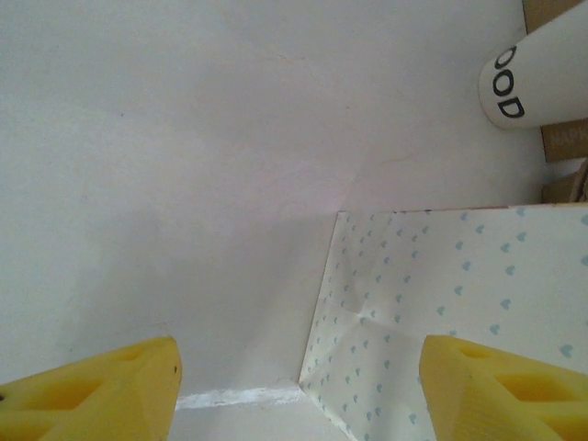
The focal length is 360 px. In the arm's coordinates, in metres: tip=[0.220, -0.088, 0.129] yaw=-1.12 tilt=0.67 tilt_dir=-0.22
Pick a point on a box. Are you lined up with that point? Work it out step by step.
Box: pixel (566, 138)
Spot straight below the gripper: (208, 297)
Offset right in the picture: about 0.300 m
Offset up in the picture: about 0.114 m
Picture right, in the arm's axes = (cos(yaw), sin(yaw)) = (cos(-1.12), sin(-1.12)) = (0.436, -0.900)
Picture up, in the arm's axes = (-sin(yaw), cos(yaw)) = (0.900, 0.436)
Move = offset right * picture right + offset up * picture up = 0.300 * (0.436, -0.900) + 0.114 * (0.900, 0.436) = (0.233, -0.220) m
Target = tip + move = (0.220, -0.088) + (0.233, -0.220) = (0.453, -0.308) m
Length of the move = sqrt(0.233^2 + (-0.220)^2) = 0.320 m
Lined up (within 0.02 m)? 0.320 >= 0.02, so no
